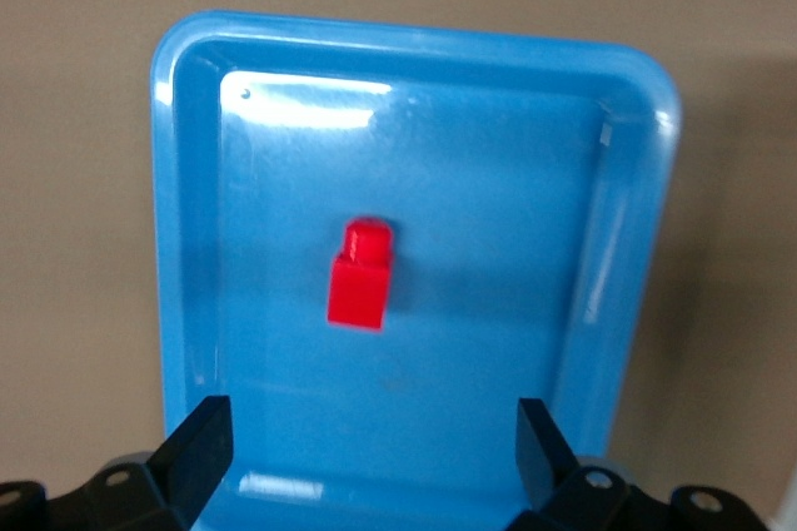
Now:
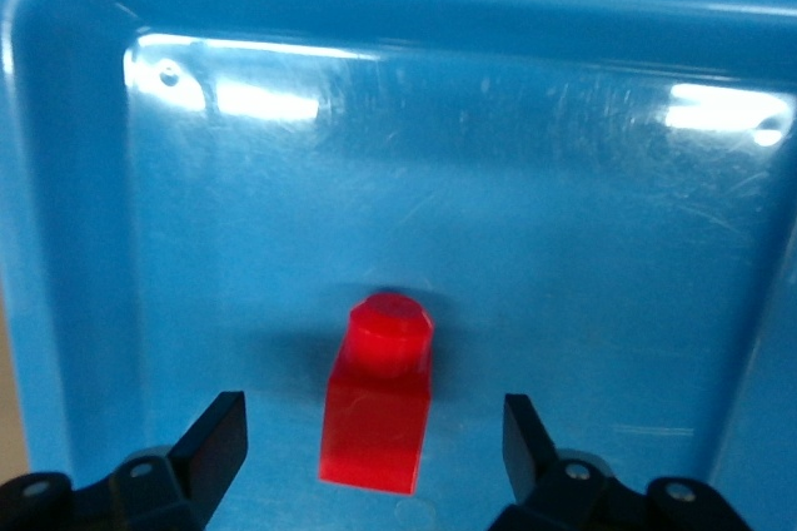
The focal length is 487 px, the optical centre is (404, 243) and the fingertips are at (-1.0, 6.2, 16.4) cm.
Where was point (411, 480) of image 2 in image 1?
[379, 319]
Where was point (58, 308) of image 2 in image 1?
[183, 234]
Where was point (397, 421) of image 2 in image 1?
[371, 283]
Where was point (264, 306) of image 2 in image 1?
[296, 228]
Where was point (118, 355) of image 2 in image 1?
[210, 260]
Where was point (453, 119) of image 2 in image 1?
[404, 118]
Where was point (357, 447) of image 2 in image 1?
[349, 299]
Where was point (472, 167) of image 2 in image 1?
[415, 145]
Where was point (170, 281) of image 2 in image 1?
[241, 213]
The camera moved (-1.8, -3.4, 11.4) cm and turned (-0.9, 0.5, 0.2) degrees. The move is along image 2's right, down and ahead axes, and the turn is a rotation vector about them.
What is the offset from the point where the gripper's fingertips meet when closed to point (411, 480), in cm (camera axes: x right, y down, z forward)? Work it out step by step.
Same point in image 1: (379, 319)
Lens distortion: small
Without the rotation = (379, 319) rotated by (0.9, -0.5, -0.2) degrees = (375, 311)
Shift in y = 311 - 480 = -169 px
Pixels from centre = 311 - 243 = 68 px
Depth = (focal length * move down - pixels from centre * move ahead) / shift = (487 * (-3.4) - 68 * 11.4) / (-169) = (-1655.8 - 775.2) / (-169) = -2431 / (-169) = 14.4 cm
Right of the camera = (x - centre x) * depth / focal length = (411 - 404) * 14.4 / 487 = 0.2 cm
Down from the camera = (y - centre y) * depth / focal length = (480 - 243) * 14.4 / 487 = 7.0 cm
Offset = (right, down, depth) - fingertips = (0.2, 7.0, 14.4) - (-1.0, 6.2, 16.4) = (1.2, 0.8, -2.0) cm
Between the fingers? yes
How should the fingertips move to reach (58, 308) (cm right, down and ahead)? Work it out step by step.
Same point in image 1: (183, 234)
Lens distortion: small
Without the rotation = (183, 234) rotated by (0.9, -0.5, -0.2) degrees = (178, 227)
Shift in x = 178 - 58 = 120 px
Pixels from centre = 178 - 404 = -226 px
Depth = (focal length * move right - pixels from centre * move ahead) / shift = (487 * (-1.8) - (-226) * 11.4) / 120 = (-876.6 - (-2576.4)) / 120 = 1699.8 / 120 = 14.2 cm
Right of the camera = (x - centre x) * depth / focal length = (58 - 404) * 14.2 / 487 = -10.1 cm
Down from the camera = (y - centre y) * depth / focal length = (308 - 243) * 14.2 / 487 = 1.9 cm
Offset = (right, down, depth) - fingertips = (-10.1, 1.9, 14.2) - (-1.0, 6.2, 16.4) = (-9.1, -4.3, -2.2) cm
Between the fingers? no
